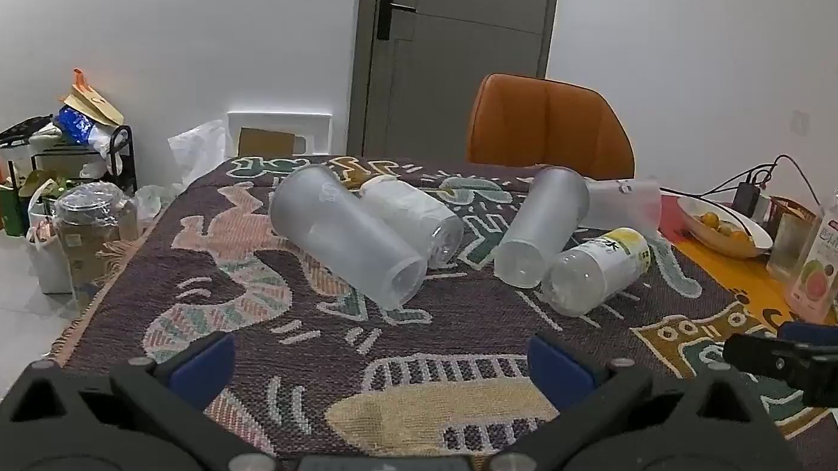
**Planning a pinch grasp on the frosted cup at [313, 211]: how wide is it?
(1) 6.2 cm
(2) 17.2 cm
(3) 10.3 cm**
1

